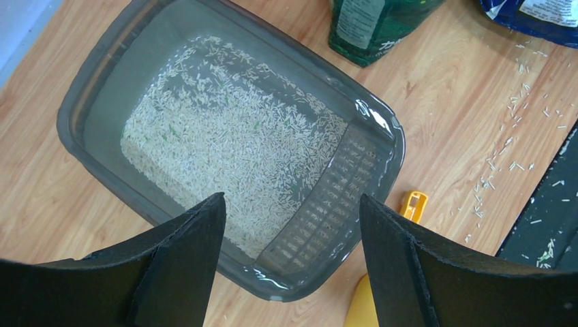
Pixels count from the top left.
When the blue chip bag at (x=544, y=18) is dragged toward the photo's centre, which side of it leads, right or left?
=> left
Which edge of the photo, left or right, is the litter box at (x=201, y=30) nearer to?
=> left
